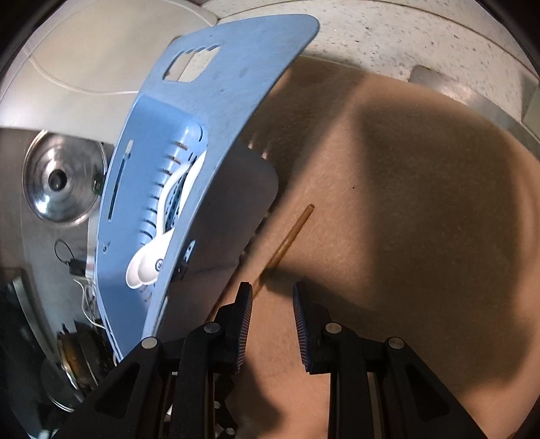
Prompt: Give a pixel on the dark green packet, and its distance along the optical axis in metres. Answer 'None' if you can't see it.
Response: None

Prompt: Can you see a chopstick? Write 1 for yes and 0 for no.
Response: 1

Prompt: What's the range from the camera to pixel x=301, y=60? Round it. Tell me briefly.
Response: 0.12 metres or so.

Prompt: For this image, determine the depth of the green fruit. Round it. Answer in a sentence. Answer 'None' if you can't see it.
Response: None

